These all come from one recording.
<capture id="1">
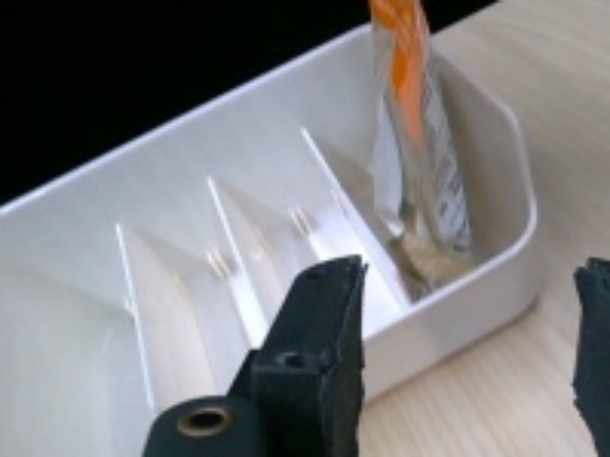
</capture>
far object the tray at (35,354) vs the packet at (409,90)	The tray.
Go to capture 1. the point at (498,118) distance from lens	25 centimetres.
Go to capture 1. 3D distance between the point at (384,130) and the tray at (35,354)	19 centimetres.
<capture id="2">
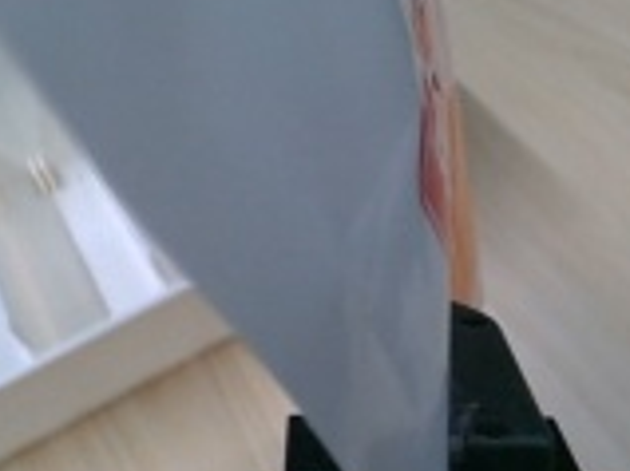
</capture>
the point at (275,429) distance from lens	30 centimetres.
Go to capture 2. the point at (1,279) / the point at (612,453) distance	22 centimetres.
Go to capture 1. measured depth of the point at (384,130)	27 centimetres.
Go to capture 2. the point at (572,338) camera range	31 centimetres.
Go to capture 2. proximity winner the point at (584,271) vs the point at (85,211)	The point at (584,271).
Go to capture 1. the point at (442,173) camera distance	25 centimetres.
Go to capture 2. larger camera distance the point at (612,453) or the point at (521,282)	The point at (521,282).
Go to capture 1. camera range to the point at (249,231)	36 centimetres.
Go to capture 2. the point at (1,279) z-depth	31 centimetres.
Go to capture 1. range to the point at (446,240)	25 centimetres.
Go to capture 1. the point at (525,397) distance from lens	26 centimetres.
